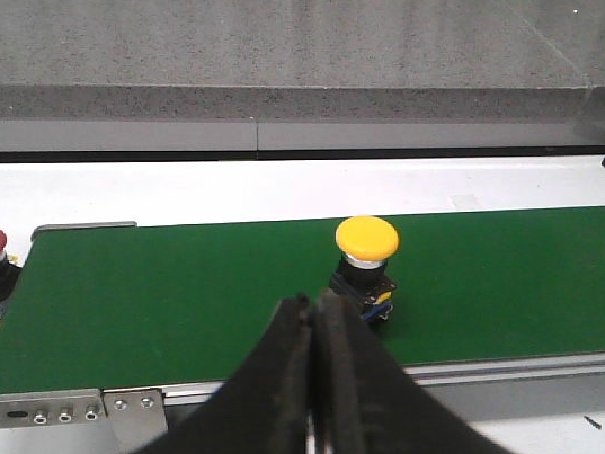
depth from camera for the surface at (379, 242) 33.0 cm
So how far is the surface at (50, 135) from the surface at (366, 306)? 43.9 cm
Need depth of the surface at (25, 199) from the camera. 57.3 cm
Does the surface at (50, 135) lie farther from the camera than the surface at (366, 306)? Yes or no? Yes
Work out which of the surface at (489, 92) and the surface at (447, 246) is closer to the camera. The surface at (447, 246)
